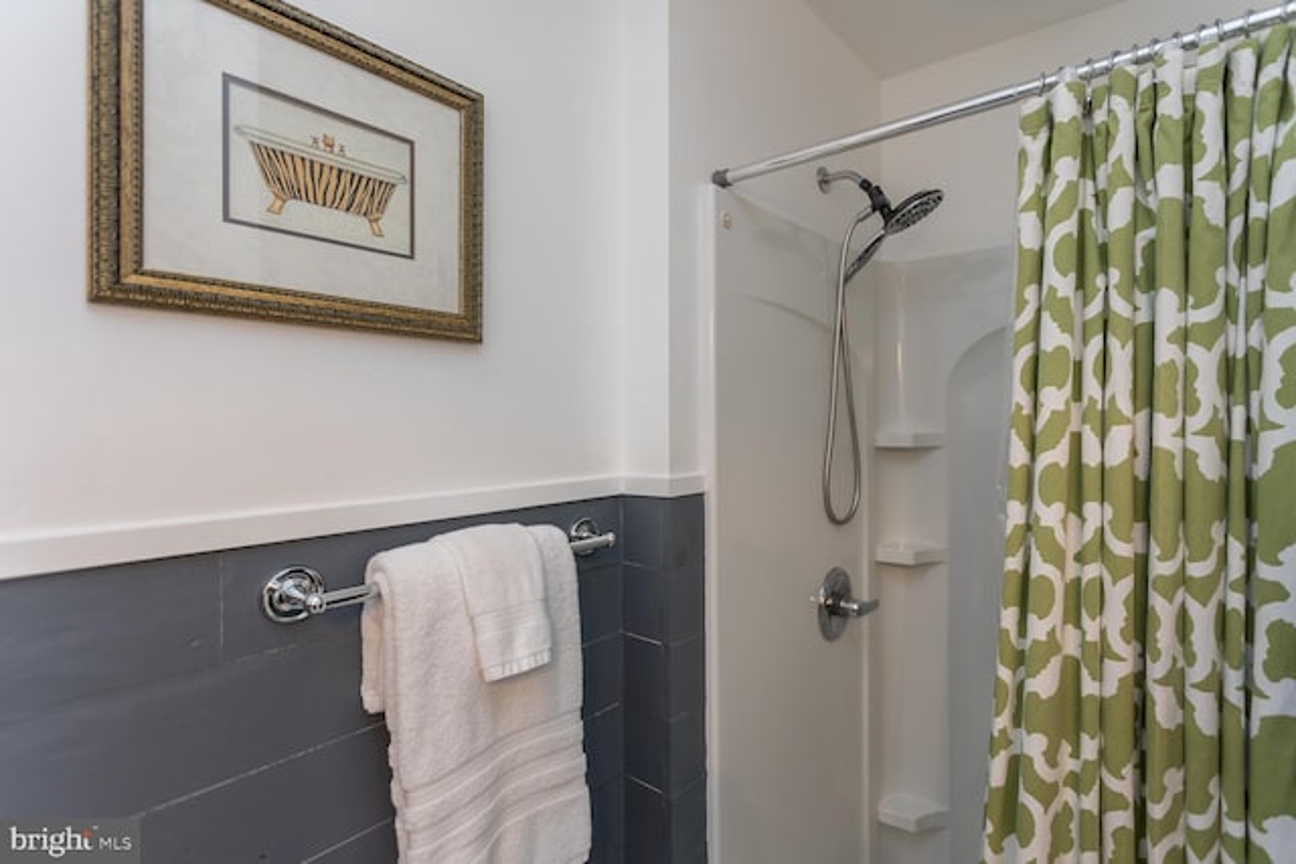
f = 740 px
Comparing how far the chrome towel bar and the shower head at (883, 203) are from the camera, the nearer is the chrome towel bar.
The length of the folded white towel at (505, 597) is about 8 inches.
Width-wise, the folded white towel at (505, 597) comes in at 4 inches.
